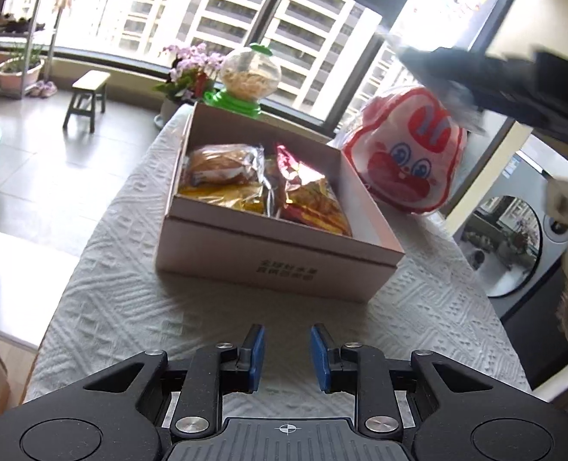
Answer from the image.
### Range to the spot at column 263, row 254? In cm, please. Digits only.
23.5

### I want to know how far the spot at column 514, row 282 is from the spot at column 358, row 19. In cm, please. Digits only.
175.7

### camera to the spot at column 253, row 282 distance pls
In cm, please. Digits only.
25.3

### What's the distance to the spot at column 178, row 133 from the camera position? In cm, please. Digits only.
40.0

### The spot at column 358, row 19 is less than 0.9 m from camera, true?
no

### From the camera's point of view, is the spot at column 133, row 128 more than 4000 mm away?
no

